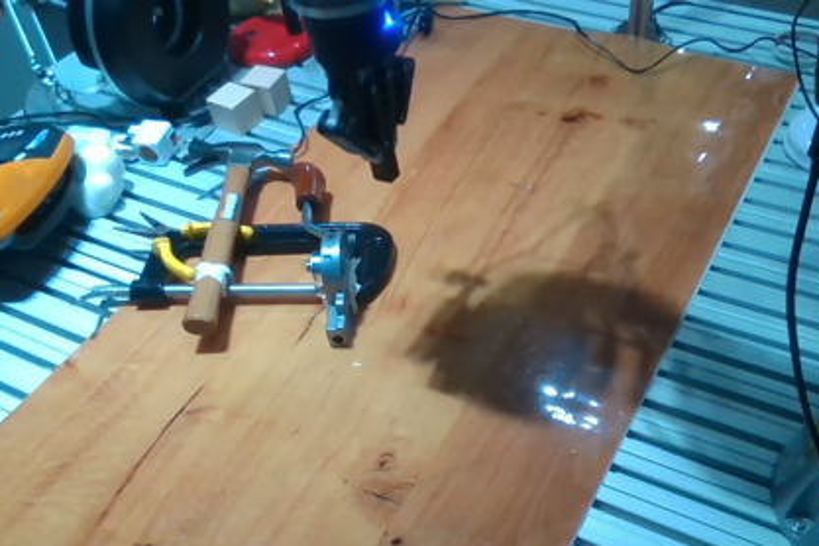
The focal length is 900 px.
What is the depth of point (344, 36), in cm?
70.8
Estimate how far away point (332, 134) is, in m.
0.75
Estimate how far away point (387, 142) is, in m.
0.82
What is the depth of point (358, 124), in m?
0.79
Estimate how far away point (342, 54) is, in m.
0.72
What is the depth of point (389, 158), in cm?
83.4
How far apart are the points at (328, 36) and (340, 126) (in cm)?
7.1
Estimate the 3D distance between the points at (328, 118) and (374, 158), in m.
0.07
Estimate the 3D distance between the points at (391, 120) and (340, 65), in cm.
9.0
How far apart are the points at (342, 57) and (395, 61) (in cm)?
8.0
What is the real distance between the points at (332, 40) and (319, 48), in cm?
1.8
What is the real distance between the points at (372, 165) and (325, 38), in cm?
13.4
